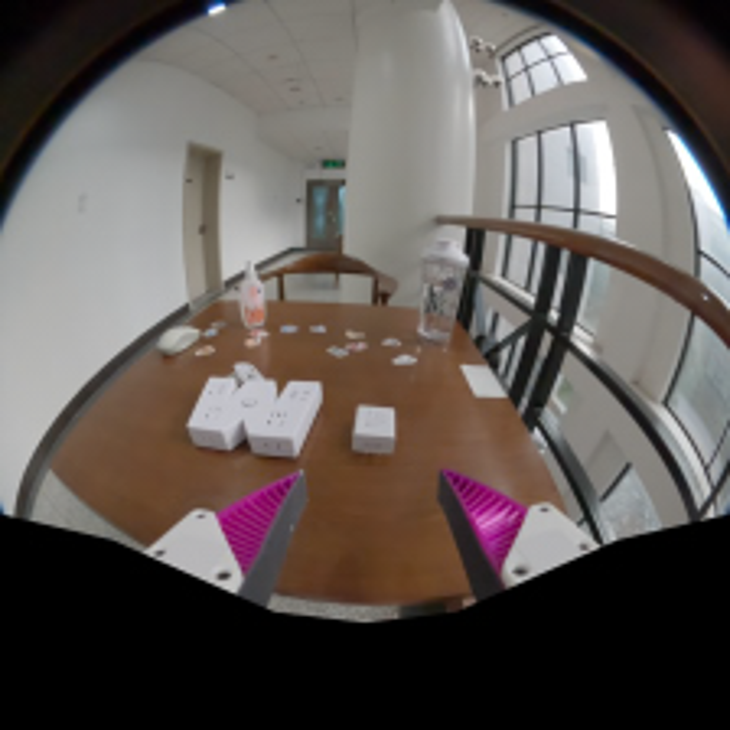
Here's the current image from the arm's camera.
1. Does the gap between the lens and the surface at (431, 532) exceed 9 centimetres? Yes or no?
Yes.
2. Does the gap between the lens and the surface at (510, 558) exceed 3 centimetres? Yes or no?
Yes.
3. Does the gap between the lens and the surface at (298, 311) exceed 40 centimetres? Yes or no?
Yes.
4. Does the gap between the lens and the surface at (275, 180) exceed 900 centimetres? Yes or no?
No.
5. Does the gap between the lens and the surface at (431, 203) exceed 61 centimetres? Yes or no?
Yes.
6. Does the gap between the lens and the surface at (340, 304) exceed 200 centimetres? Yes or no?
No.
